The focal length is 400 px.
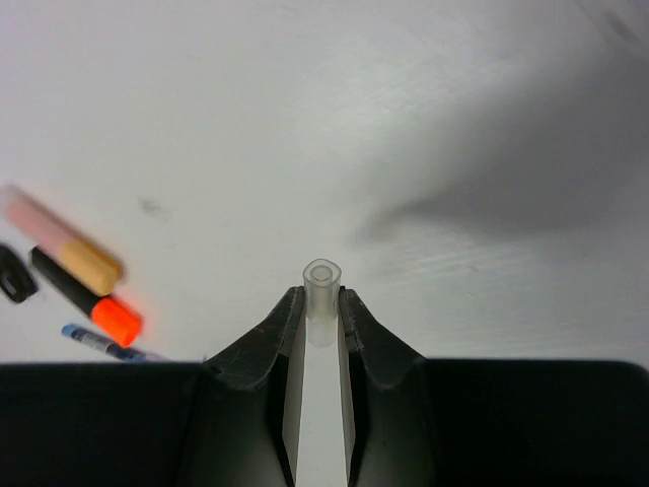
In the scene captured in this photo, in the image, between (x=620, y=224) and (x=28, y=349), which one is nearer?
(x=620, y=224)

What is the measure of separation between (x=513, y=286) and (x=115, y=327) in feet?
0.88

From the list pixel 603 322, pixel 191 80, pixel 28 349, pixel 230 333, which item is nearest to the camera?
pixel 603 322

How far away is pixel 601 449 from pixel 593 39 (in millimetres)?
141

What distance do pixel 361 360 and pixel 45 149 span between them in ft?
0.94

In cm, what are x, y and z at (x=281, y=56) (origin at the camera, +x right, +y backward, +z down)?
(-1.7, -17.2, -8.0)

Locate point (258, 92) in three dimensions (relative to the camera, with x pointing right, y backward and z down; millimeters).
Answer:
(-29, -184, -69)

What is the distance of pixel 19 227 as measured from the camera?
299 millimetres

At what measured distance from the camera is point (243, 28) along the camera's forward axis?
0.17 meters

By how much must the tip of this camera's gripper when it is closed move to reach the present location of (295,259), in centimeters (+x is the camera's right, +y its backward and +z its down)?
(-1.4, -6.5, -1.1)

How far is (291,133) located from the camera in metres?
0.18

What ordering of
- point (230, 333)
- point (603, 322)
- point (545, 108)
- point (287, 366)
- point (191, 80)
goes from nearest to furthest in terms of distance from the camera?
point (287, 366)
point (545, 108)
point (603, 322)
point (191, 80)
point (230, 333)

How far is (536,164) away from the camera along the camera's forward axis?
0.15 m

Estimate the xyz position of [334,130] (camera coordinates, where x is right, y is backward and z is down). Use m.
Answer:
(0.006, -0.175, -0.049)

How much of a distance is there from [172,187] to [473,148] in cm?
16.5

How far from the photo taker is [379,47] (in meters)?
0.15

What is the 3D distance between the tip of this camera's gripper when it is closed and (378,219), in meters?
0.05

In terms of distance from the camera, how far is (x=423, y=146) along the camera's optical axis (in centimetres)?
16.1

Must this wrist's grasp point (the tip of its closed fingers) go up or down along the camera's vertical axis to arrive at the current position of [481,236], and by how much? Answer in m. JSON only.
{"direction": "up", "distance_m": 0.023}

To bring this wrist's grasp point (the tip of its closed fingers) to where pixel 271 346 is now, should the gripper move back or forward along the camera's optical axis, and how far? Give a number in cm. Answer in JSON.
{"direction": "back", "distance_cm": 6.0}

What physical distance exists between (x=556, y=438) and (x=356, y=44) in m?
0.16

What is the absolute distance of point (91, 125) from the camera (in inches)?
9.46

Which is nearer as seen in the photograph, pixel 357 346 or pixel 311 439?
pixel 357 346

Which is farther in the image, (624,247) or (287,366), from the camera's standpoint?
(624,247)

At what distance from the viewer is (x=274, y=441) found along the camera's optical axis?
65 millimetres

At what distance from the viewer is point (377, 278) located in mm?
197

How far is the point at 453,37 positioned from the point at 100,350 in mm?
346
